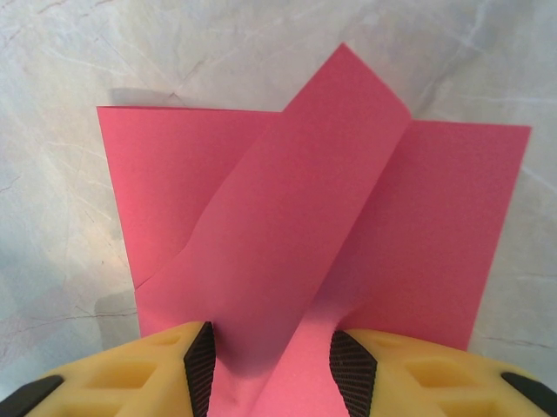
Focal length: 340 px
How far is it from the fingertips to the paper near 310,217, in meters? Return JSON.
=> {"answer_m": 0.038}
